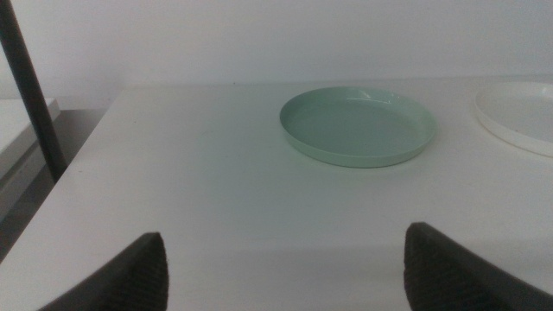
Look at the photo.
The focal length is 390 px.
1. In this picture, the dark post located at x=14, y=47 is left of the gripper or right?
left
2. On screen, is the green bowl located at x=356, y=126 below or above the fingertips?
The green bowl located at x=356, y=126 appears above the fingertips in the frame.
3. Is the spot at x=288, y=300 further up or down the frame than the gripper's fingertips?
The spot at x=288, y=300 is further down in the frame.
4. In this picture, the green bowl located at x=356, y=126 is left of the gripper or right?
right
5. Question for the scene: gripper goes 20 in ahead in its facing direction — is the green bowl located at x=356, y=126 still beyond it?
No.
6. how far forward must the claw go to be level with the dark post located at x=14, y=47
Close to 270 mm.
